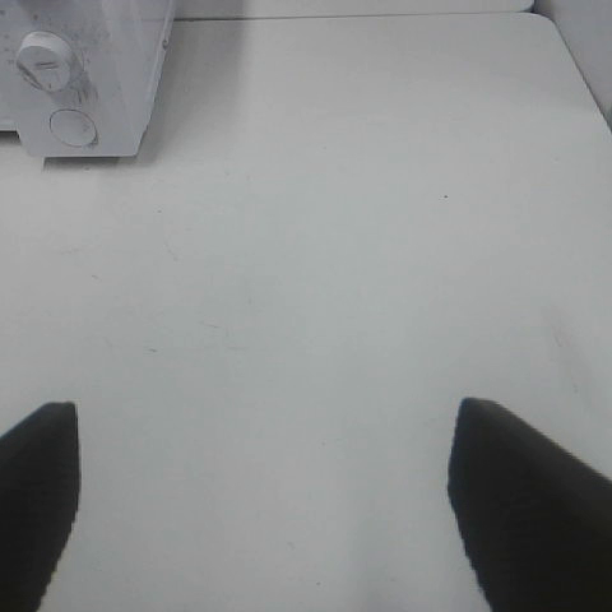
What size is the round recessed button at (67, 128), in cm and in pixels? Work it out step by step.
Real span ≈ 3.5 cm
Edges: (50, 128), (94, 128)
Span in pixels = 94 - 50 = 44 px
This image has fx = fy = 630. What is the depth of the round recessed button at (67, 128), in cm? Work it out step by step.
Depth = focal length · real span / span in pixels = 630 · 3.5 / 44 = 50.1 cm
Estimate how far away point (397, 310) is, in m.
0.436
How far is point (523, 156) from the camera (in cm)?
53.2
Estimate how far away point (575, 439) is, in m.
0.373
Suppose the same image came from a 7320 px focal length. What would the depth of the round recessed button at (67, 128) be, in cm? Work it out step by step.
Depth = focal length · real span / span in pixels = 7320 · 3.5 / 44 = 582.3 cm
